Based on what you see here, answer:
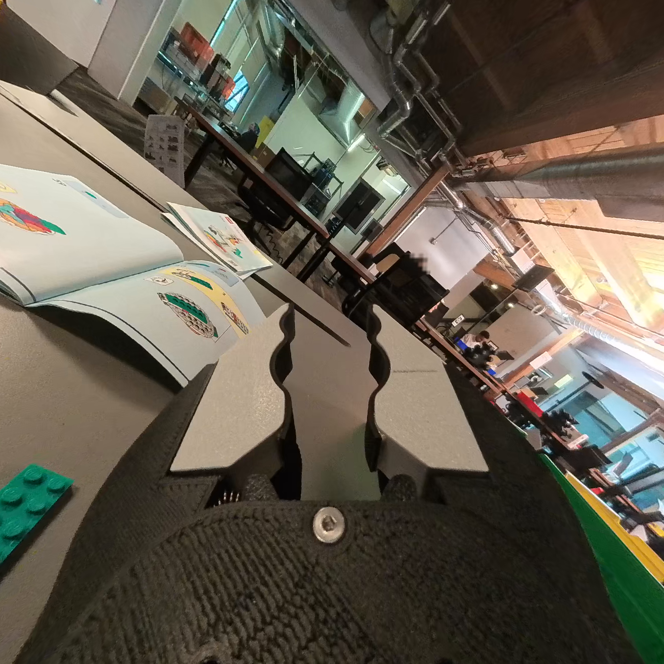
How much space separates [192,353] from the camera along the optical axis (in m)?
0.191

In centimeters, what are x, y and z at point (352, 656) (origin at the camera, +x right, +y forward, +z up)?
(0.3, 3.7, -4.3)

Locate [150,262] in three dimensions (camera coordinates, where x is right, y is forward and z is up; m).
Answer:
(-0.167, 0.256, 0.064)

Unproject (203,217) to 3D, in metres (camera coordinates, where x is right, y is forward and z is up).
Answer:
(-0.199, 0.431, 0.178)

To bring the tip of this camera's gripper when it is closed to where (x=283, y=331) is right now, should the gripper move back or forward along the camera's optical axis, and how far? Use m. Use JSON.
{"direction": "back", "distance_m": 0.042}

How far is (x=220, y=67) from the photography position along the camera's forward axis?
492.8cm

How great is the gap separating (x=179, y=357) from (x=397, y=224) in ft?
17.194

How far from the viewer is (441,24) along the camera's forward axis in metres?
3.176

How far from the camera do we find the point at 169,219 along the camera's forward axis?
35.7 centimetres

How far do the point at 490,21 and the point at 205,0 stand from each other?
423.4 centimetres

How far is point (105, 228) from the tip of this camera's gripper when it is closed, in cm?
23.2

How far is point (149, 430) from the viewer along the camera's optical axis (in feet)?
0.238

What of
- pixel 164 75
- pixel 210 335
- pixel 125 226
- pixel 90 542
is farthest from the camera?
pixel 164 75

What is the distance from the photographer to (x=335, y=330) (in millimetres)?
523

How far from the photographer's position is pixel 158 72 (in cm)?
435.0

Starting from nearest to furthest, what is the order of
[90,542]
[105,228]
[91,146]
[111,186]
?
[90,542] → [105,228] → [111,186] → [91,146]

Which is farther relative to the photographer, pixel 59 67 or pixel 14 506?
pixel 59 67

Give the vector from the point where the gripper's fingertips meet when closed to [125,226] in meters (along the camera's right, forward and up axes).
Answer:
(-0.197, 0.113, 0.087)

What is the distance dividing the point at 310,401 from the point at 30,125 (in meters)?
0.420

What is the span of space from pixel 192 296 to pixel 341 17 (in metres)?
5.422

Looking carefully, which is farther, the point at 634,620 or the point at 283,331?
the point at 634,620

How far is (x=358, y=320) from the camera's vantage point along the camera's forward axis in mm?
2132

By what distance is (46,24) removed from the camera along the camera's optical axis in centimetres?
299.2

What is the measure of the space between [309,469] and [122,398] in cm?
13.2

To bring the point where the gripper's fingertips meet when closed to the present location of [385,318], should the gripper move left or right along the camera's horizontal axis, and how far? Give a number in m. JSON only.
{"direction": "right", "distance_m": 0.023}

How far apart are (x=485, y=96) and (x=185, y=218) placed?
4902 mm

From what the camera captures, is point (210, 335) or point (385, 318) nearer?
point (385, 318)
